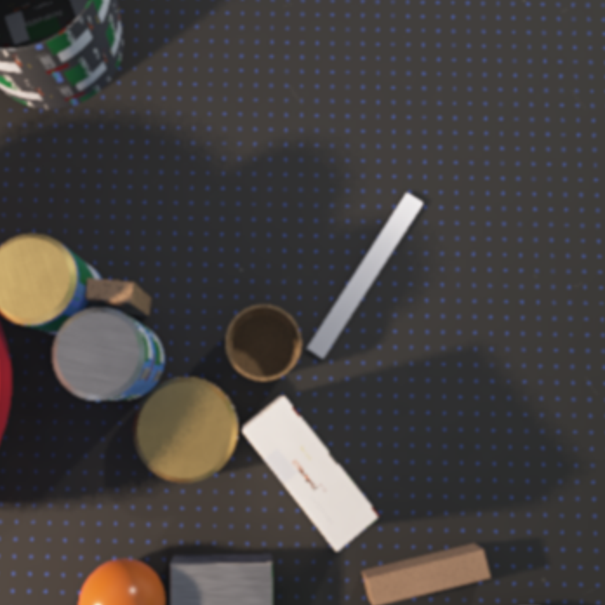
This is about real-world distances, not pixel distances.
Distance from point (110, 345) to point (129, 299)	5 centimeters
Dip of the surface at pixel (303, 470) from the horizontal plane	0 deg
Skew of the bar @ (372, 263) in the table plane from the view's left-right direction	57 deg
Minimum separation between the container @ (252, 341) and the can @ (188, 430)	2 centimeters
